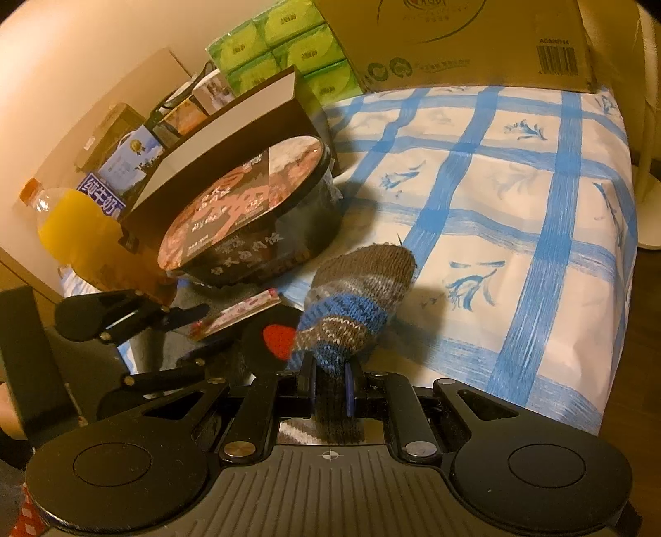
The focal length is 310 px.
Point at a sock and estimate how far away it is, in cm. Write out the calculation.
Position in the image: (356, 289)
Opposite edges: (299, 323), (372, 346)
Size in pixels = sqrt((372 - 299)^2 + (346 - 323)^2) = 77 px
Real size: about 3.8 cm
Distance = focal length * real size / size in pixels = 310 * 3.8 / 77 = 15.3 cm
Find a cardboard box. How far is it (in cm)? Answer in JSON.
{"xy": [395, 43], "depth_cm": 36.7}
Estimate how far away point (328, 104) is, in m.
0.531
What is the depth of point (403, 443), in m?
0.058
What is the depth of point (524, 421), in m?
0.059
